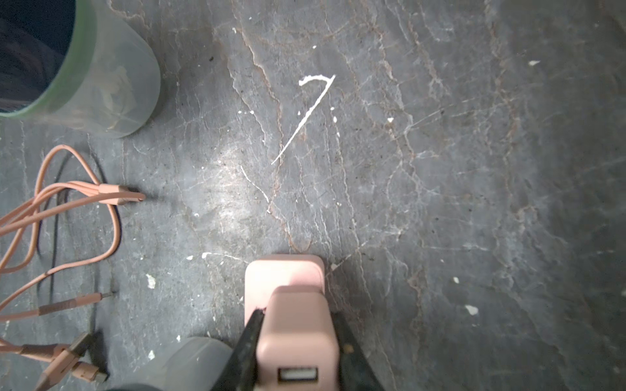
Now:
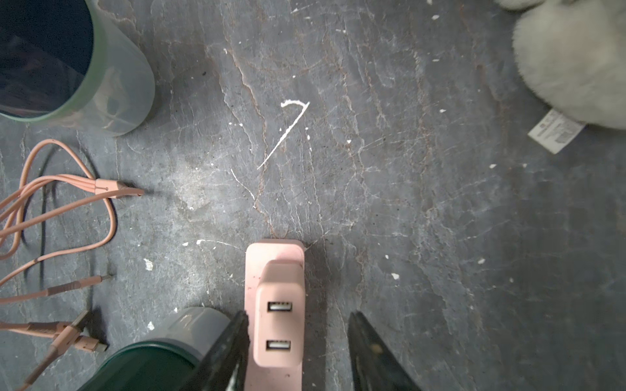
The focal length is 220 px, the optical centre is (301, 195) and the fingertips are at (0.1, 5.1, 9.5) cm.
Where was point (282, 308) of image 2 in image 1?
[302, 376]
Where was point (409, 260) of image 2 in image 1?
[493, 286]
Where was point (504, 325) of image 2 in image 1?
out of view
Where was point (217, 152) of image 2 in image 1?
[225, 146]
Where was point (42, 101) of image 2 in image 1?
[18, 88]
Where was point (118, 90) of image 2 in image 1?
[124, 86]
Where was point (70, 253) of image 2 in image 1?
[77, 266]
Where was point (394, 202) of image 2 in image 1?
[464, 200]
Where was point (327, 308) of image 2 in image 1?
[367, 351]
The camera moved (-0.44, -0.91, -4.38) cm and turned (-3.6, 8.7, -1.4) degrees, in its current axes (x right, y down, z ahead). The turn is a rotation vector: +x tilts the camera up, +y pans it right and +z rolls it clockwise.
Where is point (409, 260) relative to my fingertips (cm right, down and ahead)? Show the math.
Match in image 1: (493, 286)
Lens distortion: small
With the camera's turn undone = (493, 286) rotated by (3.6, -8.7, 1.4) degrees = (436, 265)
Disparity in x = 436 - 409 = 27 px
Pixels from centre = 436 - 301 = 135 px
Depth = (focal length * move right - pixels from centre * move ahead) / disparity = (220 * (-0.44) - 135 * (-4.38)) / 27 = (-96.8 - (-591.3)) / 27 = 494.5 / 27 = 18.3 cm
Right of the camera ~ 9.0 cm
Down from the camera ~ 5.0 cm
Offset = (right, down, depth) - fingertips = (9.0, 5.0, 18.3) - (0.1, 5.1, 9.5) = (8.9, -0.1, 8.8) cm
Between the fingers? no
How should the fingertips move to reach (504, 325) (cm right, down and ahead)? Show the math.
Match in image 1: out of view, so can't triangulate
Estimated depth ~ 17.7 cm
Right of the camera ~ 16.4 cm
Down from the camera ~ 9.7 cm
Offset = (right, down, depth) - fingertips = (16.4, 9.7, 17.7) - (0.1, 5.1, 9.5) = (16.3, 4.6, 8.2) cm
Between the fingers? no
